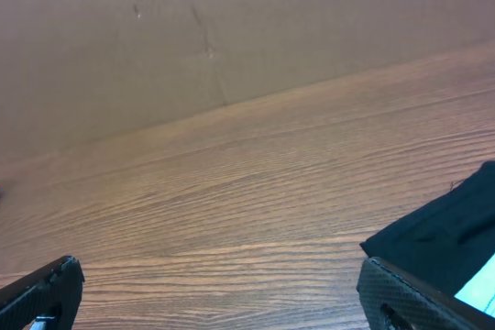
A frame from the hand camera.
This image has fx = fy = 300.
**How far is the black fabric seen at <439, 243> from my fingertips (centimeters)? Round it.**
23 cm

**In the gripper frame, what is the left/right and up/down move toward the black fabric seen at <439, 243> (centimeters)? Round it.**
18 cm right / 9 cm down

